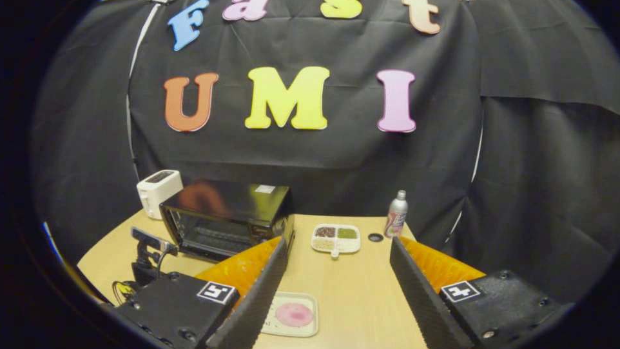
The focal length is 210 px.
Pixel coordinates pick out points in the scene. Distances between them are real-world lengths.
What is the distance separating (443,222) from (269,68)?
1080 mm

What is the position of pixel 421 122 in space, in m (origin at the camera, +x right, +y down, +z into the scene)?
(0.430, -0.227, 0.681)

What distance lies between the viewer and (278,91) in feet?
2.316

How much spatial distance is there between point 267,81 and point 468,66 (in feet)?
2.839

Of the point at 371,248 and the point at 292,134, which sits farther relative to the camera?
the point at 292,134

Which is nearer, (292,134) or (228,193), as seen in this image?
(228,193)

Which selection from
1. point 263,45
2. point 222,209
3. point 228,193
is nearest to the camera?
point 222,209

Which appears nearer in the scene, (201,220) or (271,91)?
(201,220)

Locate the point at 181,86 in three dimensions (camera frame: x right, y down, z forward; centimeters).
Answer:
(-58.6, -41.5, 68.9)

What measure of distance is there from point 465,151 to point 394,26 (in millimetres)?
676

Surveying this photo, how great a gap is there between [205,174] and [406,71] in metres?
0.954

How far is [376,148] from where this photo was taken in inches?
28.80

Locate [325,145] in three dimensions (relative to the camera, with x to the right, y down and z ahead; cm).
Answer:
(5.5, -12.2, 75.0)

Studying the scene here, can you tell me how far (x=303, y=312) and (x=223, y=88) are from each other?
87.9 centimetres

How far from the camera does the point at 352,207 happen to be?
814mm

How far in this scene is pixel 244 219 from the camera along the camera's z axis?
16.89 inches

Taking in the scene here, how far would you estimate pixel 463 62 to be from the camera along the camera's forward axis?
1.845 ft

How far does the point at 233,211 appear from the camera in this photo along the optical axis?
1.508ft

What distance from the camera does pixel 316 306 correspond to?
0.372 metres

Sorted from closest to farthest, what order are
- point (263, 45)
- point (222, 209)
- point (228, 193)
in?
point (222, 209) → point (228, 193) → point (263, 45)

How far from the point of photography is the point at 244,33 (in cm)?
63.2

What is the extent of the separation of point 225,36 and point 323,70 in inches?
19.44

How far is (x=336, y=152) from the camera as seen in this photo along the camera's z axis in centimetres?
75.3
